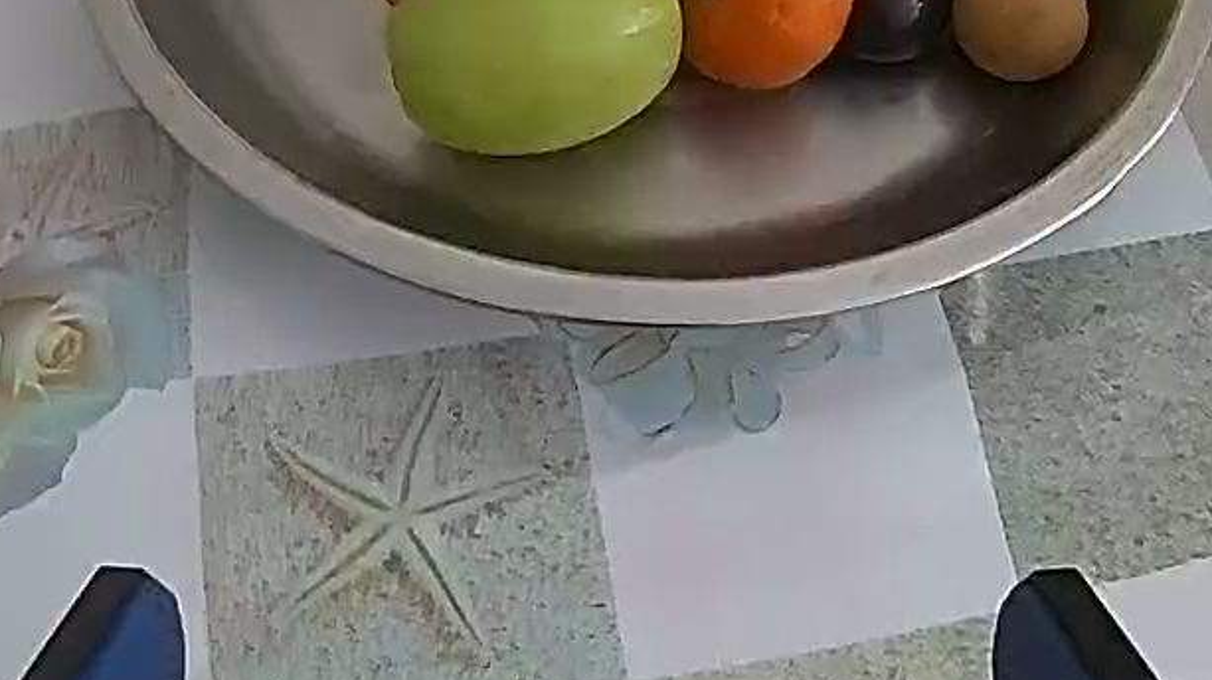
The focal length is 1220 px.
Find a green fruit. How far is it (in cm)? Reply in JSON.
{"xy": [536, 40], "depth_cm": 20.0}
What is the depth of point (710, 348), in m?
0.210
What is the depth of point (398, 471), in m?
0.200
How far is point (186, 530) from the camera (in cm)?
19.6
